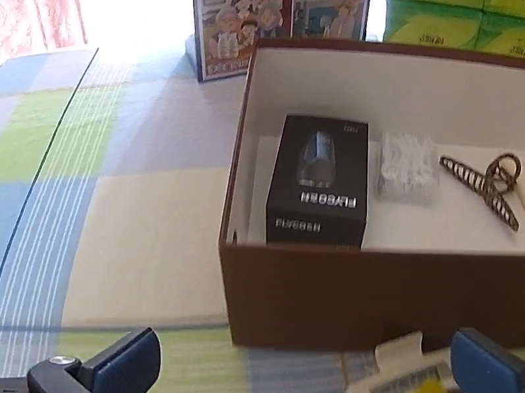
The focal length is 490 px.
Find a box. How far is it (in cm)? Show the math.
Pixel: (317, 194)
Opposite edges: (272, 177), (366, 182)
Apparent size = √((366 − 272)² + (182 − 177)²) = 94 px
Real size ≈ 8.0 cm
Distance from the camera = focal length × real size ÷ apparent size = 490 × 8.0 ÷ 94 = 41.7 cm
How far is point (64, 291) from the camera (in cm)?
37.5
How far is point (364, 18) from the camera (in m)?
0.605
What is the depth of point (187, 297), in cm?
38.2
